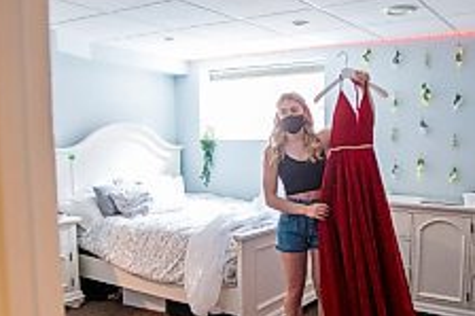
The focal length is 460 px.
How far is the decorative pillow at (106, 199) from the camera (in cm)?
392.2
